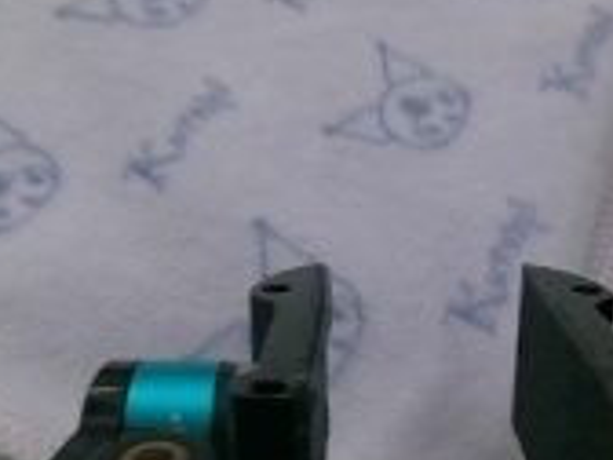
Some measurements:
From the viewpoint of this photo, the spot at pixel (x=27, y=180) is 16.6cm away.
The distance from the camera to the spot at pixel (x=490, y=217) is 16.4cm.
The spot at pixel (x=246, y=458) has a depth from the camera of 7.5cm.
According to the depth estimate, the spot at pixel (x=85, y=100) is 17.9cm from the camera.
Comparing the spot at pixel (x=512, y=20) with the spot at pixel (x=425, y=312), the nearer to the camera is the spot at pixel (x=425, y=312).
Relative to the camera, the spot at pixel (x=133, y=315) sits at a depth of 14.7cm.
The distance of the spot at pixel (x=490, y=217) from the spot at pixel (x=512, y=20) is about 6.2cm.
